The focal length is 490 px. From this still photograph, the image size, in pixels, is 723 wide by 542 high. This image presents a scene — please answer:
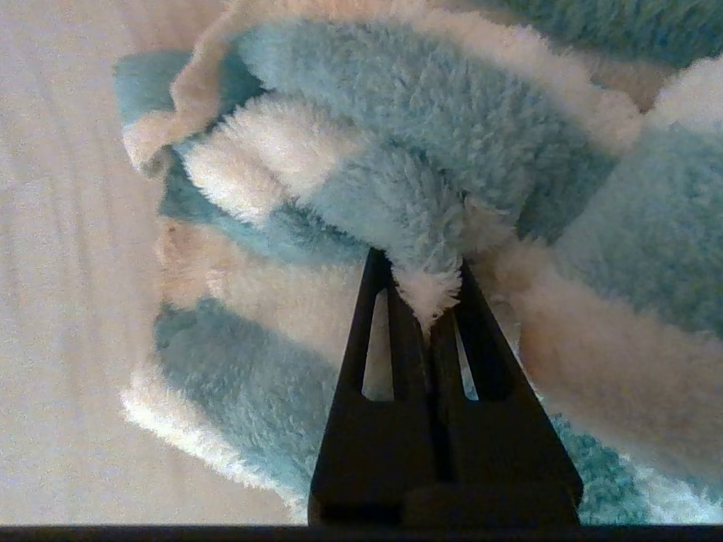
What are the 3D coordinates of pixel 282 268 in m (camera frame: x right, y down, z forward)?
(-0.025, -0.001, 0.152)

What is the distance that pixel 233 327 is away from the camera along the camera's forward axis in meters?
0.16

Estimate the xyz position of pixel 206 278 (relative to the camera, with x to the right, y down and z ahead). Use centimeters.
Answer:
(-5.3, 0.3, 16.8)

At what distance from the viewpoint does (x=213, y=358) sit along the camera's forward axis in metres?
0.16

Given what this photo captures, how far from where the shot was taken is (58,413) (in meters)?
0.18

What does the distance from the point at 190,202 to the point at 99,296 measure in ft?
0.17

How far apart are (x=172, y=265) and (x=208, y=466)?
0.07 metres

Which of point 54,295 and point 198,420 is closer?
point 198,420

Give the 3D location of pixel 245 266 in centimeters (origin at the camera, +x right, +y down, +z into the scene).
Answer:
(-3.8, -0.1, 16.2)

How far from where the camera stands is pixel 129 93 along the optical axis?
0.512 feet

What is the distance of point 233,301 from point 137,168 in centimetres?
5.6

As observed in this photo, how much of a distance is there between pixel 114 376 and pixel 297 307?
0.08 m

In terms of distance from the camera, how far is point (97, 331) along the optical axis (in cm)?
17.8

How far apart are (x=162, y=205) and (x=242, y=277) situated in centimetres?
4.1

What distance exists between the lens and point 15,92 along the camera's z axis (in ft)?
0.61

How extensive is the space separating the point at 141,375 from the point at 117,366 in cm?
1.4

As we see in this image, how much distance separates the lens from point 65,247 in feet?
0.59

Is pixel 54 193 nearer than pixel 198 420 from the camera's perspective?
No

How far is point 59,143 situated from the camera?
182 millimetres

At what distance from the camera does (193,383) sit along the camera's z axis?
159mm
